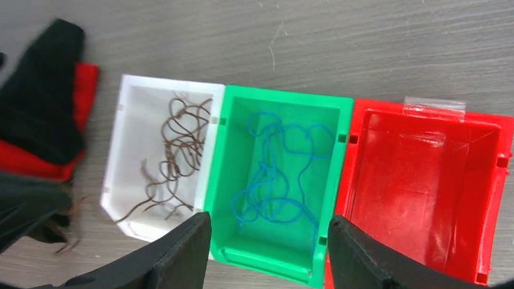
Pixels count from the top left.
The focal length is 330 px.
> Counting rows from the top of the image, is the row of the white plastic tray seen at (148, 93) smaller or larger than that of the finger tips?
Smaller.
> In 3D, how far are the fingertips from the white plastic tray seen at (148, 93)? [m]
0.279 meters.
